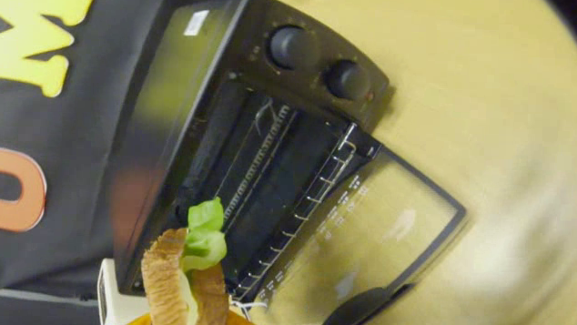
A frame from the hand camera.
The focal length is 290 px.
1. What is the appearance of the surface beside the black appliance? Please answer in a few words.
A smooth, yellowish-tan surface
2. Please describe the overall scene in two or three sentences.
A black toaster oven with two knobs stands with its glass door open on a yellowish-tan surface. In the foreground is an item resembling a sandwich, with brown bread-like pieces and a green leaf. Dark material bearing yellow and orange lettering is visible to the left.
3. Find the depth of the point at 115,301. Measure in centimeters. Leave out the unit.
39.5
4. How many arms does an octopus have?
An octopus has eight arms.
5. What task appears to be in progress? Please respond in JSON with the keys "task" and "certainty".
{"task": "possibly placing a sandwich-like item into, or removing it from, an open toaster oven", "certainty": "moderate"}
